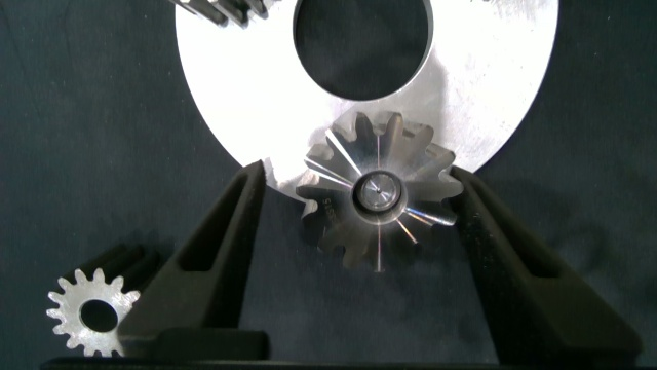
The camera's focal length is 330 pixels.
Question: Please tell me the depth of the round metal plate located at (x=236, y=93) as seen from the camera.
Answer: 12.8cm.

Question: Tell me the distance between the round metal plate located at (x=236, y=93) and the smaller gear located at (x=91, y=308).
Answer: 10.5cm.

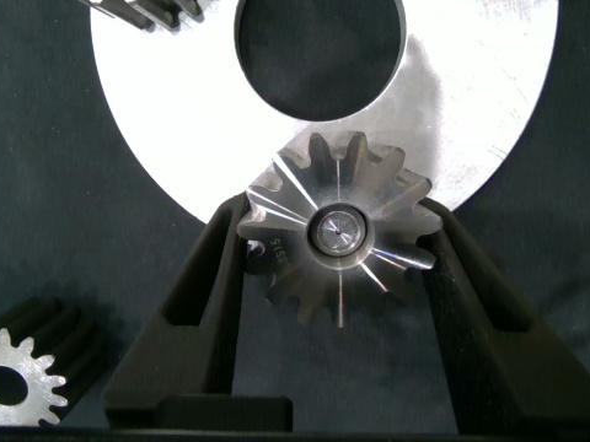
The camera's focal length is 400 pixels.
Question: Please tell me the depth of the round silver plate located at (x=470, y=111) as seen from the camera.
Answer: 12.5cm.

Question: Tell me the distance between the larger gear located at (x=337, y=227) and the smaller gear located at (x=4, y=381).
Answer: 12.5cm.

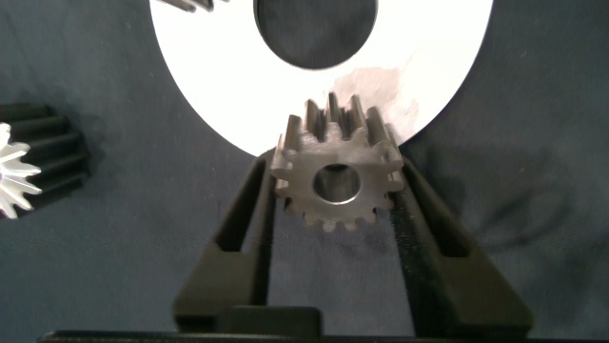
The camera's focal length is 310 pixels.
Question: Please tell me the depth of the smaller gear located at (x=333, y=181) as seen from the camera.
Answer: 11.0cm.

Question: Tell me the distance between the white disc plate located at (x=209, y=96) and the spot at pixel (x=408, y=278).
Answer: 11.0cm.

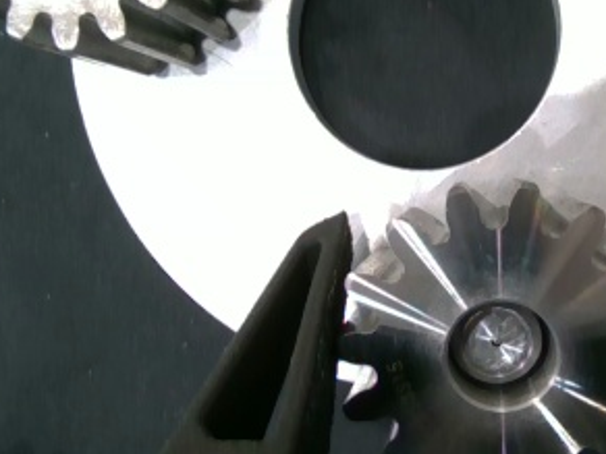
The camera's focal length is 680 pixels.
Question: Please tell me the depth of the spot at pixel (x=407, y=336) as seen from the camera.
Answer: 10.2cm.

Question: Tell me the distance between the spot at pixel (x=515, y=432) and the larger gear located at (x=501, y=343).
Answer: 1.4cm.

